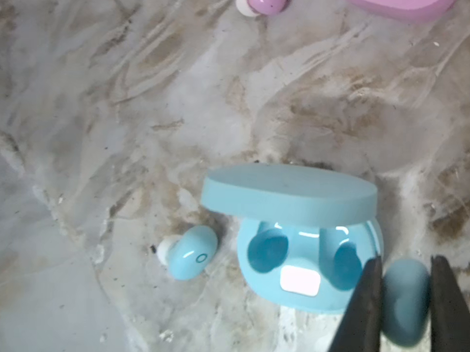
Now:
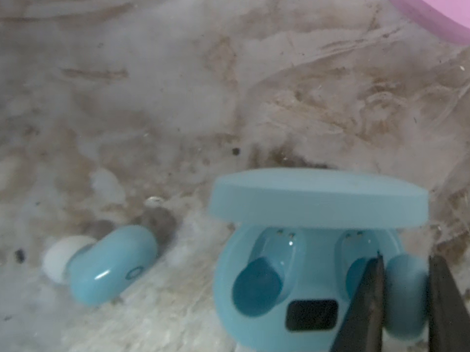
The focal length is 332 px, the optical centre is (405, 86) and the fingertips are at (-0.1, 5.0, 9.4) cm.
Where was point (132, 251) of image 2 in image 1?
[197, 243]
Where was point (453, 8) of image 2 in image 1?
out of view
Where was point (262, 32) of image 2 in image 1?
[259, 64]
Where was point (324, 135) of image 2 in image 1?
[318, 137]
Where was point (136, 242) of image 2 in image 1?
[200, 236]
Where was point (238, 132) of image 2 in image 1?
[256, 147]
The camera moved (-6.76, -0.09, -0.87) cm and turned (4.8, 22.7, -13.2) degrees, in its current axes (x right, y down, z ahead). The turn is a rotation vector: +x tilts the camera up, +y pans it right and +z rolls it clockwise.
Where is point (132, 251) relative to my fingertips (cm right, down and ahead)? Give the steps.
Same point in image 1: (197, 243)
Lens distortion: small
With the camera's turn undone = (197, 243) rotated by (-4.8, -22.7, 13.2) degrees = (-152, 269)
Parallax in x = -152 - 132 = -284 px
Pixels from centre = -152 - 405 = -557 px
Depth = (focal length × move right - pixels from centre × move ahead) / parallax = (332 × (-6.76) - (-557) × (-0.87)) / (-284) = (-2244.32 - 484.59) / (-284) = -2728.91 / (-284) = 9.6 cm
Right of the camera ≈ -7.9 cm
Down from the camera ≈ 4.5 cm
Offset = (right, down, depth) - fingertips = (-7.9, 4.5, 9.6) - (-0.1, 5.0, 9.4) = (-7.8, -0.5, 0.2) cm
If I closed now, would that point be between the fingertips? no
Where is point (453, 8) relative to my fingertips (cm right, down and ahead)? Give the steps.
Same point in image 1: out of view, so can't triangulate
Depth by eye ≈ 12.7 cm
Right of the camera ≈ 1.8 cm
Down from the camera ≈ -2.8 cm
Offset = (right, down, depth) - fingertips = (1.8, -2.8, 12.7) - (-0.1, 5.0, 9.4) = (1.9, -7.8, 3.3) cm
If I closed now, would that point be between the fingertips? no
